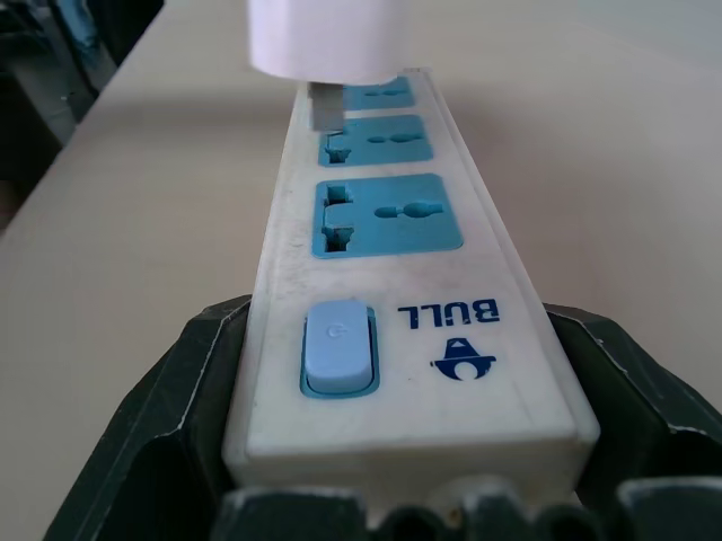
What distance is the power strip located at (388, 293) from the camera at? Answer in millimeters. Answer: It's roughly 82mm from the lens.
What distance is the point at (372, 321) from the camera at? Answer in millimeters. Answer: It's roughly 77mm from the lens.
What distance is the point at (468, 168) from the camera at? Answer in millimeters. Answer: It's roughly 118mm from the lens.
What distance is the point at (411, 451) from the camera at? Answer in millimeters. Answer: It's roughly 63mm from the lens.
